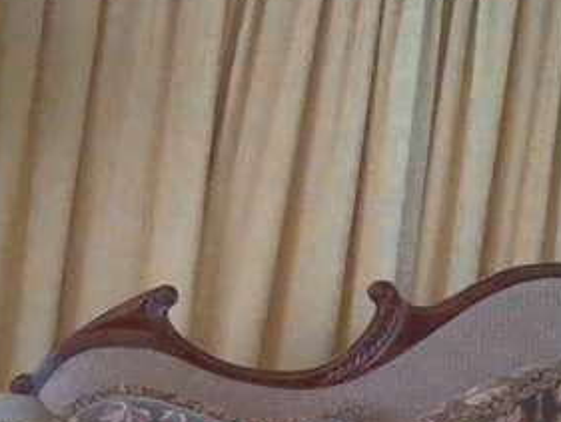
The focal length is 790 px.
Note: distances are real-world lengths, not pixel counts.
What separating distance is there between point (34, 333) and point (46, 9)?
983mm

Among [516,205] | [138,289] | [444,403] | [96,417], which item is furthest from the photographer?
[516,205]

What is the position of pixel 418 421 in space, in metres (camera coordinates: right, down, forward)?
(0.323, 0.491, 1.809)

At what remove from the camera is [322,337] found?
8.209 ft

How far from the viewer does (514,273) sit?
2.072 m

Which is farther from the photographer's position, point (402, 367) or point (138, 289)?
point (138, 289)

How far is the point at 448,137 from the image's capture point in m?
2.643

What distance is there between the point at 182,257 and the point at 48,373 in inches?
27.24

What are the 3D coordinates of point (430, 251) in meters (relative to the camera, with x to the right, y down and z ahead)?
(0.495, 0.135, 2.623)

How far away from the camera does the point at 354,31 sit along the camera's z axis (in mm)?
2584

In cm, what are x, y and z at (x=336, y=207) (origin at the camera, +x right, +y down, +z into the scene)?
(17.7, -0.9, 253.4)

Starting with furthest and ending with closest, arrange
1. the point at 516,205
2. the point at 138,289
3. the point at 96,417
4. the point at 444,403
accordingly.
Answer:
the point at 516,205
the point at 138,289
the point at 444,403
the point at 96,417

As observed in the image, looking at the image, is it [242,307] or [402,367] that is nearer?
[402,367]

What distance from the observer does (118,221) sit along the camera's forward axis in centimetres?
246.7

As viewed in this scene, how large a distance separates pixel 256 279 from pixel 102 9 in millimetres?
950

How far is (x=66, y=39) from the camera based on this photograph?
2.449 m

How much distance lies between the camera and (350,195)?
2533mm

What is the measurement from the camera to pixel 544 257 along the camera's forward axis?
2.572 m

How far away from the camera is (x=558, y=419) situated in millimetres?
1776

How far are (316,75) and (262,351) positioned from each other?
2.939ft

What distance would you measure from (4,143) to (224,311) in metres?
0.844

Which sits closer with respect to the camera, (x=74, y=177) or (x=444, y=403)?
(x=444, y=403)

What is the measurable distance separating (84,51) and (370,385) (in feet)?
4.360
